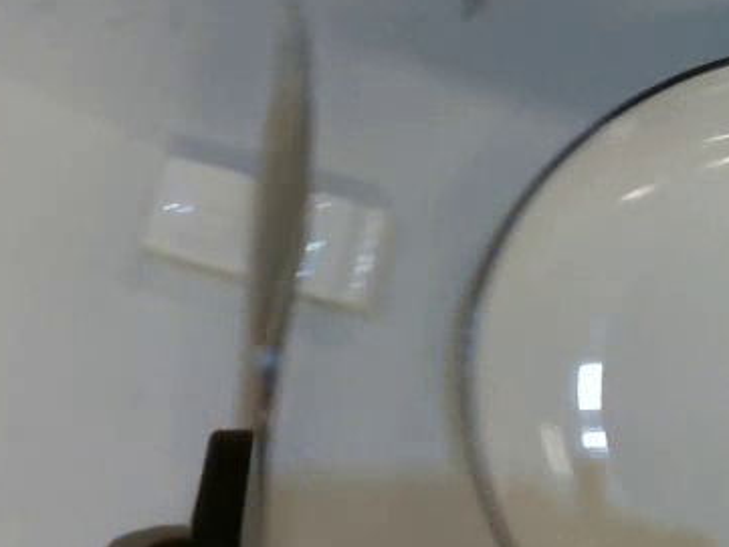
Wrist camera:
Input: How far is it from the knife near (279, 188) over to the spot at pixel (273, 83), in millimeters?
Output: About 35 millimetres.
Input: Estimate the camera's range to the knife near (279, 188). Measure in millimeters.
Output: About 377 millimetres.
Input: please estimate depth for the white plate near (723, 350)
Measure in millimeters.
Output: About 340 millimetres.
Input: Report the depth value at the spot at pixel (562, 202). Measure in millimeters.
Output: About 330 millimetres.
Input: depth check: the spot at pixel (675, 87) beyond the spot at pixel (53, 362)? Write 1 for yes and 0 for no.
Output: 0
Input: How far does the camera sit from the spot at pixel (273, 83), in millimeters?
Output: About 385 millimetres.
